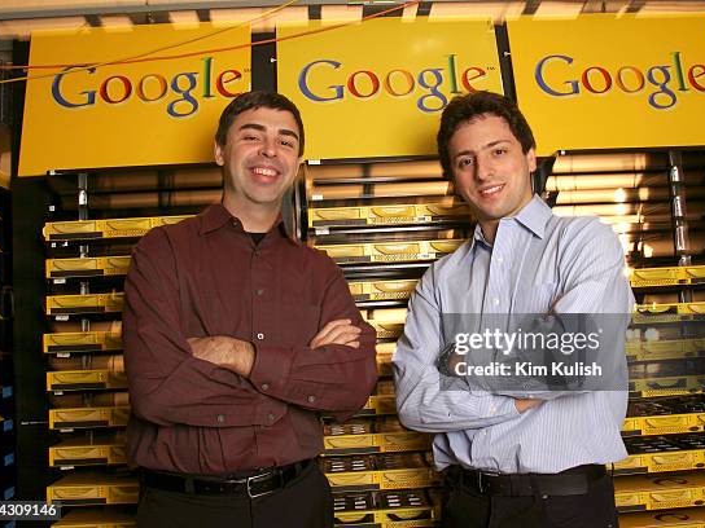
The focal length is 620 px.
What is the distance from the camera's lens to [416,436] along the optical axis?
2.38 metres

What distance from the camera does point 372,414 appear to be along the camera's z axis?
96.1 inches

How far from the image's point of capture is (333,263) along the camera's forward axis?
214 centimetres

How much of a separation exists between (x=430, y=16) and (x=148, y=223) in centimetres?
163

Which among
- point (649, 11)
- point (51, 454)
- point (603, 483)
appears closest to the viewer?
point (603, 483)

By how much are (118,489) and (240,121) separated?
4.76ft

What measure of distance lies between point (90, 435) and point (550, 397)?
1.82m

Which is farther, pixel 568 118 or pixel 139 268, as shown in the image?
pixel 568 118

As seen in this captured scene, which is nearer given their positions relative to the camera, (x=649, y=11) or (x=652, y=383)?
(x=652, y=383)

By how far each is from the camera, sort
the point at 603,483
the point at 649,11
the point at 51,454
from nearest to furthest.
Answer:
the point at 603,483 → the point at 51,454 → the point at 649,11

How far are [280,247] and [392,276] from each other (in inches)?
26.0

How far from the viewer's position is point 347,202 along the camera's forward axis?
2.61 m

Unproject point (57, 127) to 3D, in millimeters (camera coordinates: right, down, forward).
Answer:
(-1284, -596, 2721)

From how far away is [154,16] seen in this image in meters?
2.84

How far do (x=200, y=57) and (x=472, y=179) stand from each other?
1.54 m

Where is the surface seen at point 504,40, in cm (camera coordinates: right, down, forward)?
(71, -105, 287)

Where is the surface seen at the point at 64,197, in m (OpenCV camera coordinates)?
(-1.21, -0.28, 2.63)

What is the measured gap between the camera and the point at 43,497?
2.69 meters

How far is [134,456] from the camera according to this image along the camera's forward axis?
1.76m

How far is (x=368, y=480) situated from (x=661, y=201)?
1654 mm

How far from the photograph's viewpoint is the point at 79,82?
277cm

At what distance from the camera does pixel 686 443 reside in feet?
8.08
